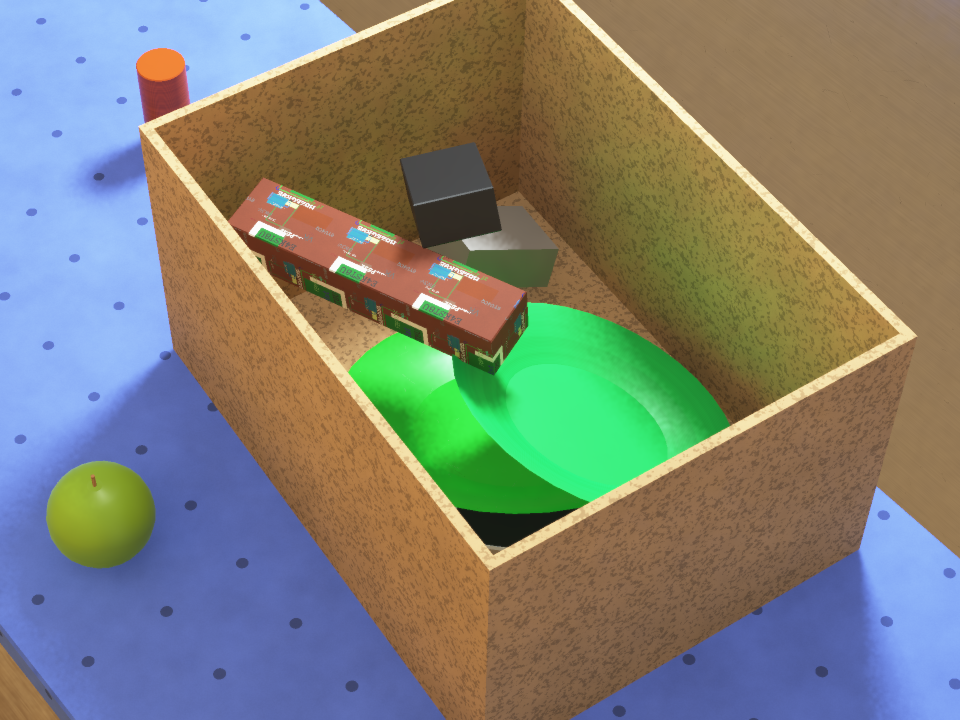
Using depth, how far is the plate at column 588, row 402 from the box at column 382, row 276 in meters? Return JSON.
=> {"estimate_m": 0.16}
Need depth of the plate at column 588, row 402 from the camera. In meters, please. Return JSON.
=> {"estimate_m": 1.36}
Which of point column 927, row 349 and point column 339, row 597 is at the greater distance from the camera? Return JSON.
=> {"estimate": "point column 927, row 349"}
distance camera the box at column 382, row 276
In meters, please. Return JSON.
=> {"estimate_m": 1.31}
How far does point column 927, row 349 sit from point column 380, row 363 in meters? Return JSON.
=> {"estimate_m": 0.55}
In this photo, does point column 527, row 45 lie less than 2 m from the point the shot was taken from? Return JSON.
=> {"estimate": true}
